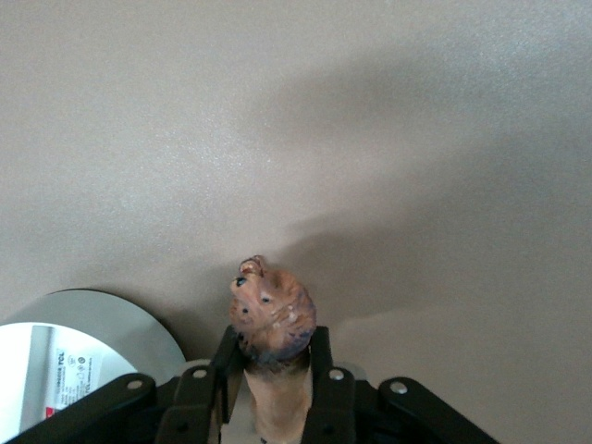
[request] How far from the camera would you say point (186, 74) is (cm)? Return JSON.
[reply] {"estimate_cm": 17.4}
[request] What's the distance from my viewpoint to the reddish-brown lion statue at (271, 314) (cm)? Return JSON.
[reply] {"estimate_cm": 13.1}
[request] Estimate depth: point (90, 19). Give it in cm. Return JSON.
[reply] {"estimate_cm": 16.9}
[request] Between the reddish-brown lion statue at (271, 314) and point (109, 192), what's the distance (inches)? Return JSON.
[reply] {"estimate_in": 4.7}
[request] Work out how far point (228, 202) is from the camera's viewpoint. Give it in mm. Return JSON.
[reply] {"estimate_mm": 188}
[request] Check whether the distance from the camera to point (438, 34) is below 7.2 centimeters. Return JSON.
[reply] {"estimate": false}
